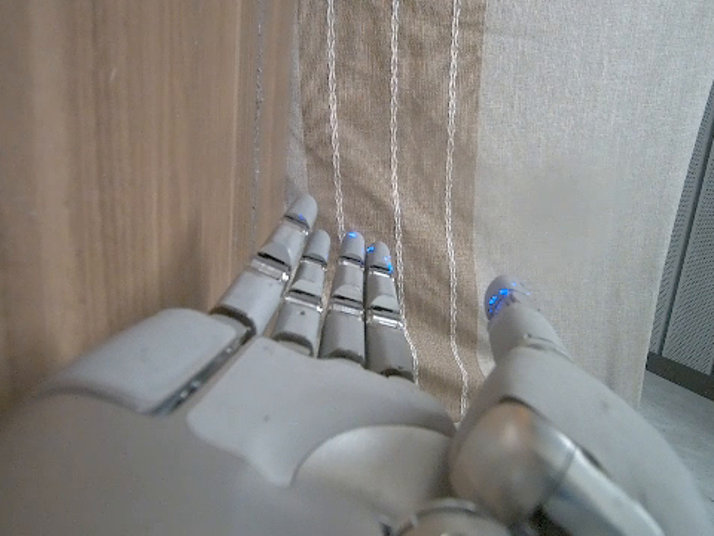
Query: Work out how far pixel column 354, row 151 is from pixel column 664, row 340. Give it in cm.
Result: About 147.1 cm
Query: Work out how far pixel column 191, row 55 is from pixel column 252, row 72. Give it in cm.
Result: About 13.9 cm
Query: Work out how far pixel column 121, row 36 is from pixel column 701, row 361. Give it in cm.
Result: About 171.3 cm
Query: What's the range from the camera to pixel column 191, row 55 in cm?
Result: About 17.1 cm
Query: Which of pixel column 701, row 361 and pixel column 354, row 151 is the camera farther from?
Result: Pixel column 701, row 361
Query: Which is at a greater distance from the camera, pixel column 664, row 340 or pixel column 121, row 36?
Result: Pixel column 664, row 340
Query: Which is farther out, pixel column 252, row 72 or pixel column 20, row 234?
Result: Pixel column 252, row 72
